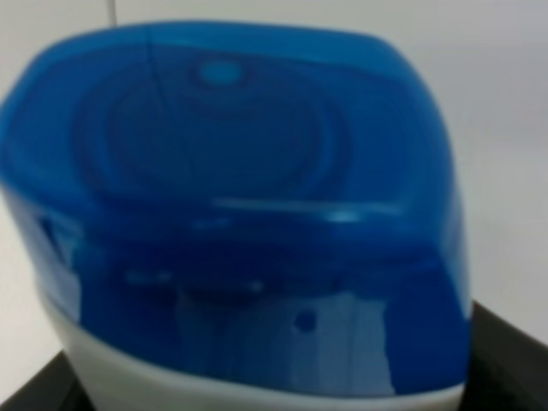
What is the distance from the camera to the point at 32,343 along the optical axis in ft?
0.71

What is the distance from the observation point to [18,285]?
9.37 inches

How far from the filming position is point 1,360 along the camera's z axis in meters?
0.21
